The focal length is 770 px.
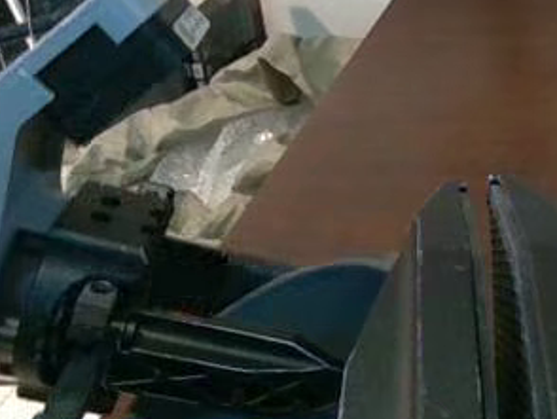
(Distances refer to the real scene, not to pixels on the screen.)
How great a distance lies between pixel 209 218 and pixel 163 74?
70.1 cm

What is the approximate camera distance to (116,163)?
1051 millimetres

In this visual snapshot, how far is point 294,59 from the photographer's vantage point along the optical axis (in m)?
0.95

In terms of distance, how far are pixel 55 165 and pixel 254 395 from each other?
0.247 ft

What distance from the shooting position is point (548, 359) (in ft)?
0.23

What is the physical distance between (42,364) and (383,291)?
14.1cm

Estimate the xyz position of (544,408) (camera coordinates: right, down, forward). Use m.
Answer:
(0.023, 0.017, 0.067)

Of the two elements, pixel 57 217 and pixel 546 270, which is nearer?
pixel 546 270

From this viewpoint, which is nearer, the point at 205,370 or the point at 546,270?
the point at 546,270

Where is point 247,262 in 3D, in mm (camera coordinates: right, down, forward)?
(-9, 15, 244)

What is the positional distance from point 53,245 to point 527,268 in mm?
153

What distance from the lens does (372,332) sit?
0.08 meters

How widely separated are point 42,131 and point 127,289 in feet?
0.15

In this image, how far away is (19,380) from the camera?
0.21m

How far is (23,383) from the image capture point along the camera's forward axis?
0.690ft

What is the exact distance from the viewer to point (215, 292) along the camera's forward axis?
238 millimetres

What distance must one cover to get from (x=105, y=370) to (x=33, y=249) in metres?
0.04

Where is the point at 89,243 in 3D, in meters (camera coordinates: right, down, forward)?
(-0.047, 0.008, 0.210)

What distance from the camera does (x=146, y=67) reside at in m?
0.18

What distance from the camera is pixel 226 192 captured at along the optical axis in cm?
93.3
